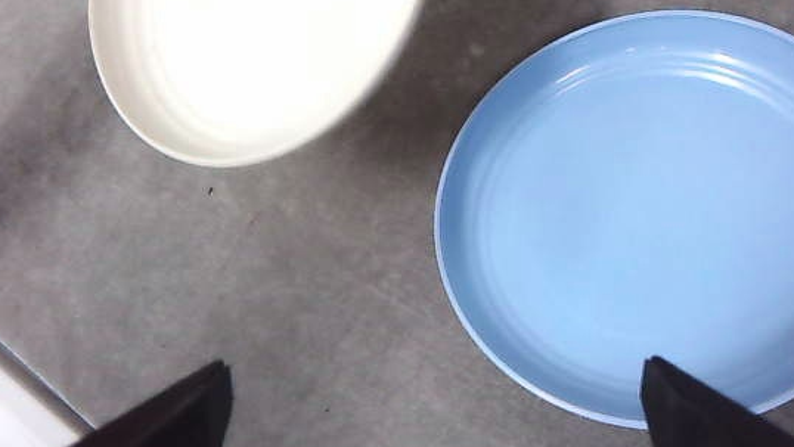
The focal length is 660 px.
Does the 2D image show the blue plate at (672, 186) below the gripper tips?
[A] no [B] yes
A
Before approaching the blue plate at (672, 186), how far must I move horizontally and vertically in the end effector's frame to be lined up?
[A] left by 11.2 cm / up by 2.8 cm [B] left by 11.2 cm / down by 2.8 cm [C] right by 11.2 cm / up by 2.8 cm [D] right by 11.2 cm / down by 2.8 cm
D
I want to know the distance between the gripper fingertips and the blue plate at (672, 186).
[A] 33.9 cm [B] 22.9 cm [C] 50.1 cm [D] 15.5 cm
B
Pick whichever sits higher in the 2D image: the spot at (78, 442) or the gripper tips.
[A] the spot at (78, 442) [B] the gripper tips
B
